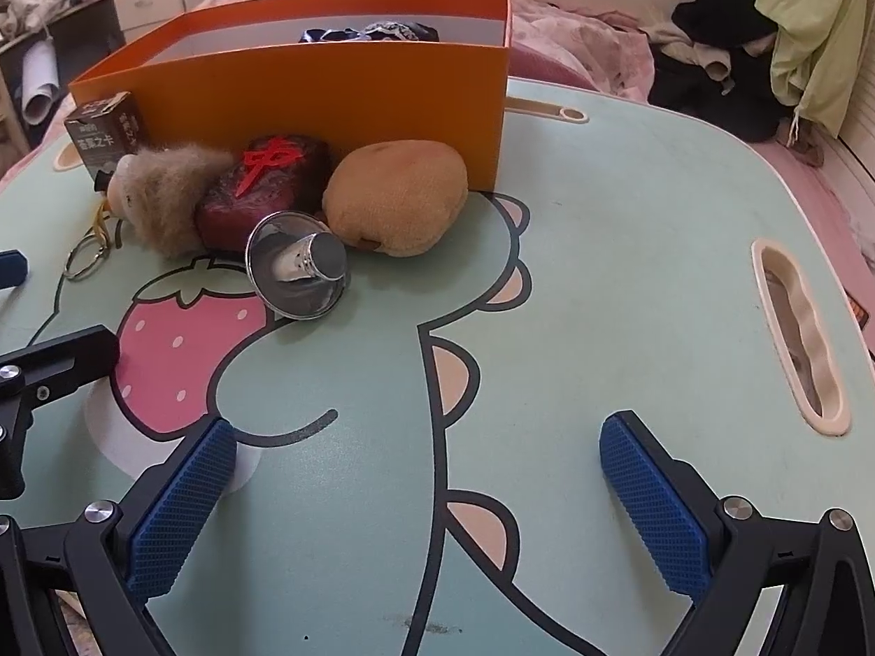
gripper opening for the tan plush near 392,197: 5.0 cm
